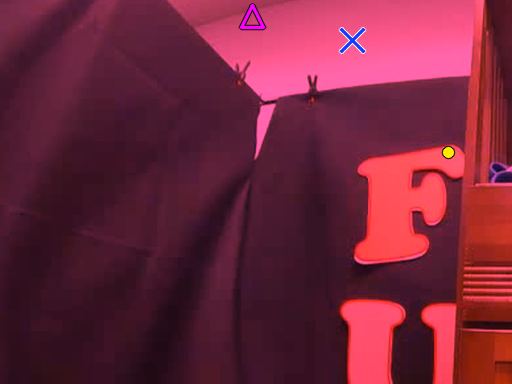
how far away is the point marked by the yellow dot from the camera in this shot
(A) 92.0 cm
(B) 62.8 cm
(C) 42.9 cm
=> A
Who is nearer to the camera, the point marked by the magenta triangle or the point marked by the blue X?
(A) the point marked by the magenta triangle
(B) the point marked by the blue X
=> B
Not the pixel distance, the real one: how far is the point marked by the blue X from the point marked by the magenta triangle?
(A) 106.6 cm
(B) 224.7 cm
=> A
